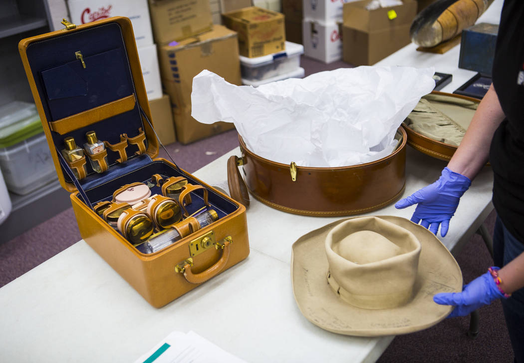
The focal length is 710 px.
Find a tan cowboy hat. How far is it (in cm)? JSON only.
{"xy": [373, 277], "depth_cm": 137.3}
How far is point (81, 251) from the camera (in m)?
1.665
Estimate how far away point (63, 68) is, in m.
1.656
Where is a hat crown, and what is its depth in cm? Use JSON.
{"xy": [373, 262], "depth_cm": 136.4}
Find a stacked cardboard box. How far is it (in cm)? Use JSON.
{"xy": [192, 64], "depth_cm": 322.4}
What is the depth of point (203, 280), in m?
1.520
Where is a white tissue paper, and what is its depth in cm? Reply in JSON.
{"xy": [317, 113], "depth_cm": 175.1}
